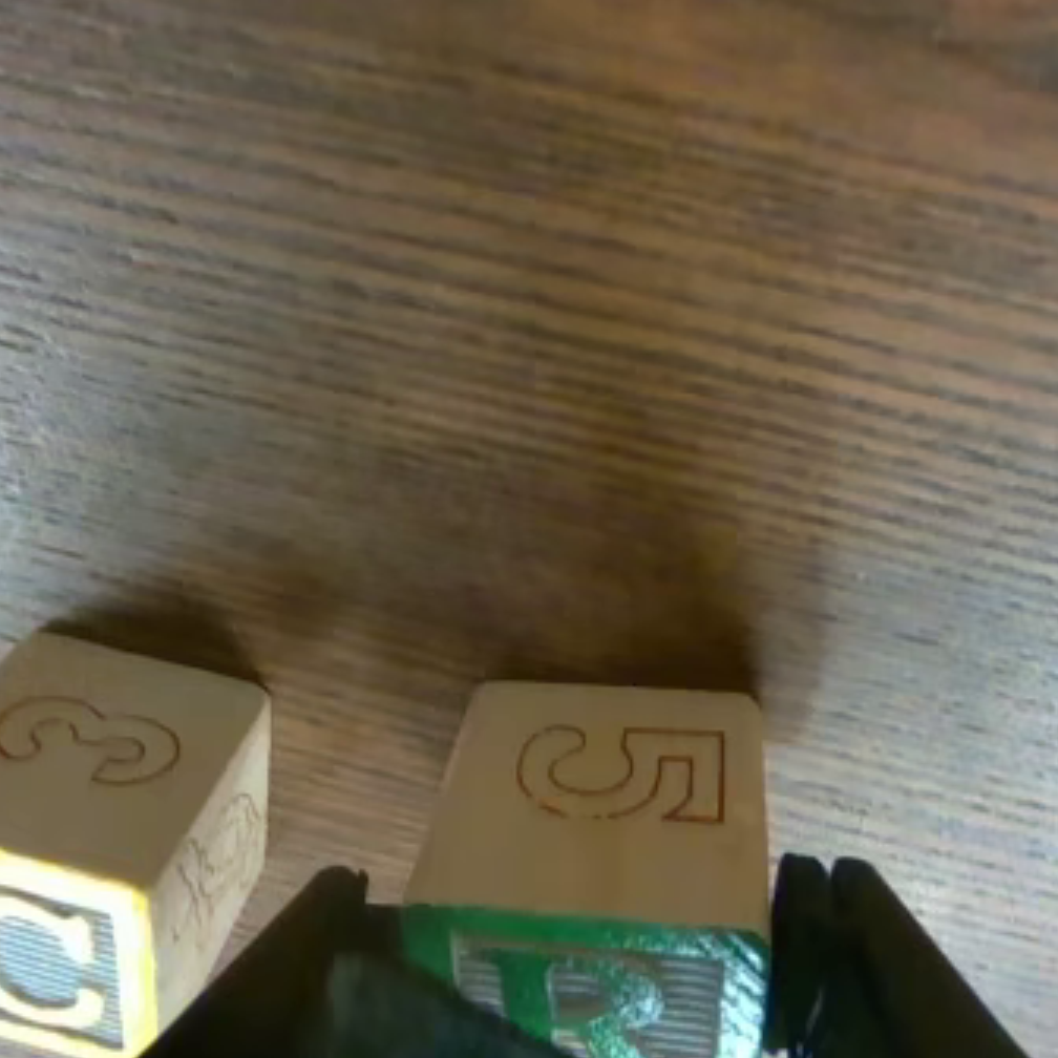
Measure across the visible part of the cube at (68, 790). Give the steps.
Real span ≈ 4.1 cm
Edges: (3, 1035), (106, 648)
Span in the image = √((106 − 3)² + (1035 − 648)²) = 400 px
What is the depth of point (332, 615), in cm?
10.9
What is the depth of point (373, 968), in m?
0.08
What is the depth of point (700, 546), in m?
0.10
